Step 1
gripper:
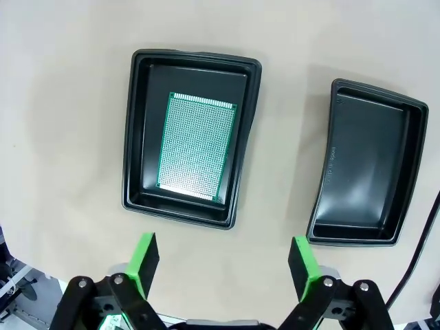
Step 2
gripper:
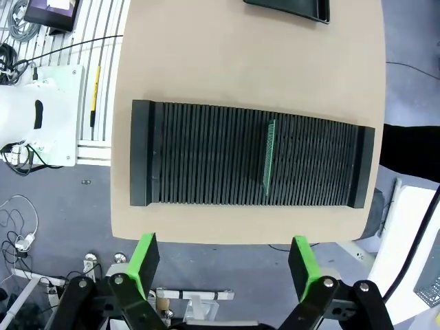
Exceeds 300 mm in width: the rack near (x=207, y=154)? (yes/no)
no
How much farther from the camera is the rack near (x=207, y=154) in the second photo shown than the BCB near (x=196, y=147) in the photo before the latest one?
144 mm
